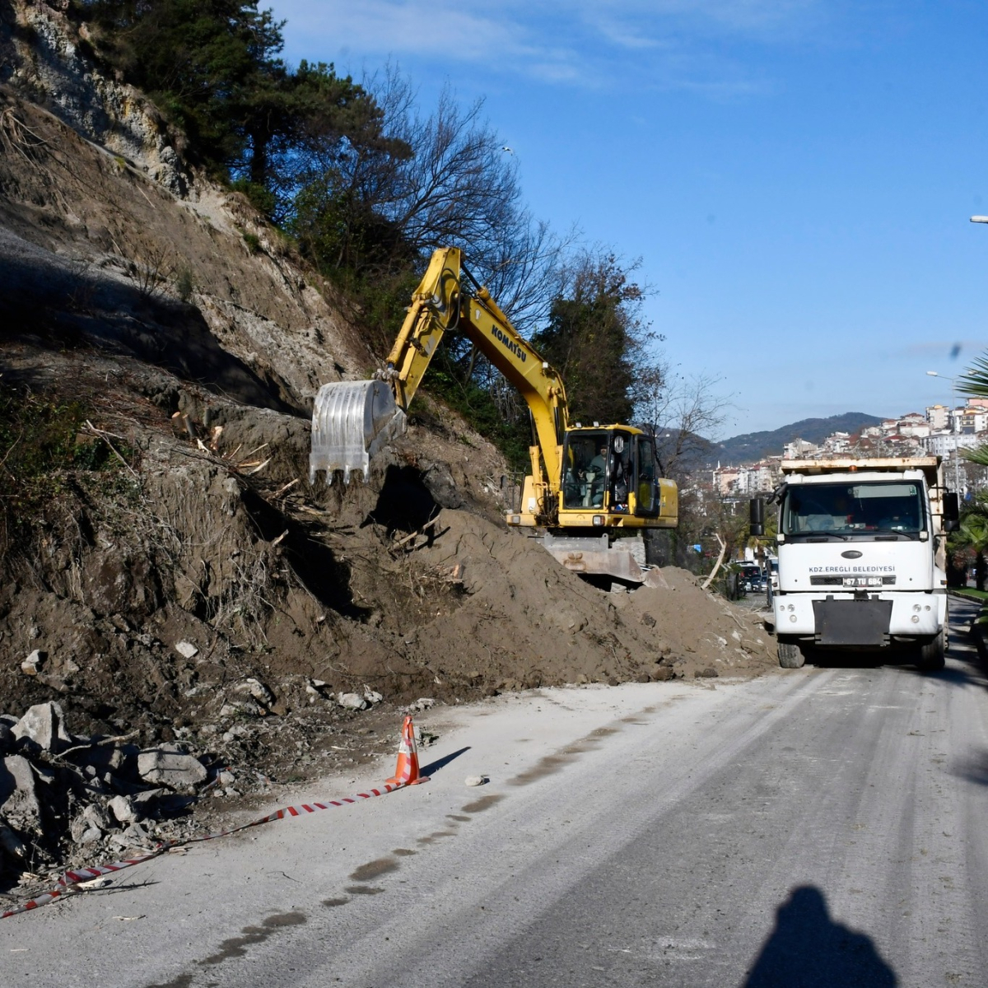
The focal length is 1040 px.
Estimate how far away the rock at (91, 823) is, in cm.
634.4
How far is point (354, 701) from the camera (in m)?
10.43
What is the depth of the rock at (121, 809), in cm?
657.4
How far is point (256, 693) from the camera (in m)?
9.81
